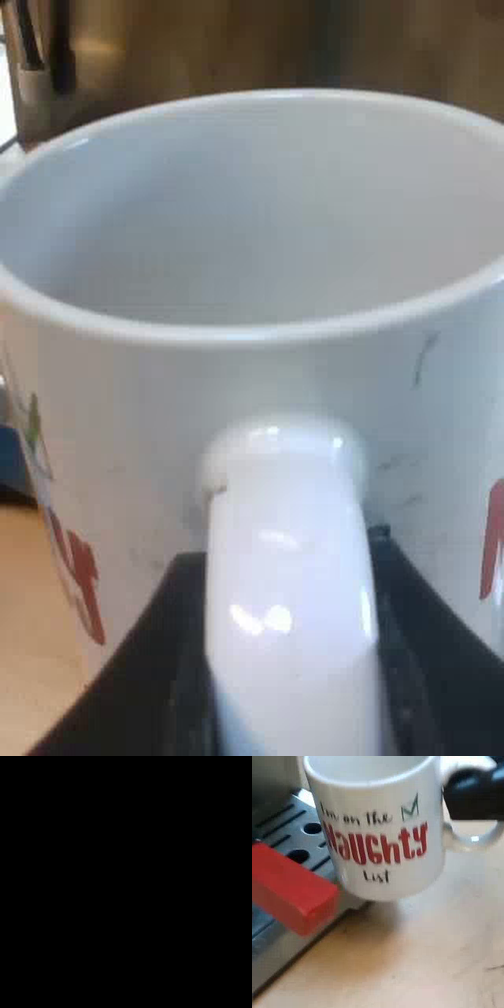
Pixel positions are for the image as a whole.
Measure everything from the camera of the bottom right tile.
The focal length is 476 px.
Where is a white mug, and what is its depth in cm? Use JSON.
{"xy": [374, 807], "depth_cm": 26.7}
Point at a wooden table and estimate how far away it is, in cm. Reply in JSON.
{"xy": [472, 949], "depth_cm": 43.3}
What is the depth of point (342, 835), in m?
0.289
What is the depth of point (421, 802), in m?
0.278
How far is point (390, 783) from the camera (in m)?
0.258
